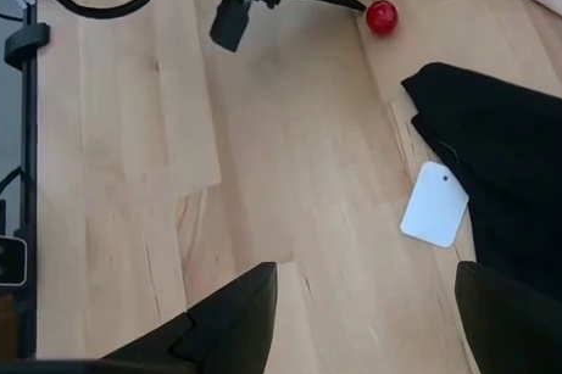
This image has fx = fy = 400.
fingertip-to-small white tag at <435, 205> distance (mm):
164
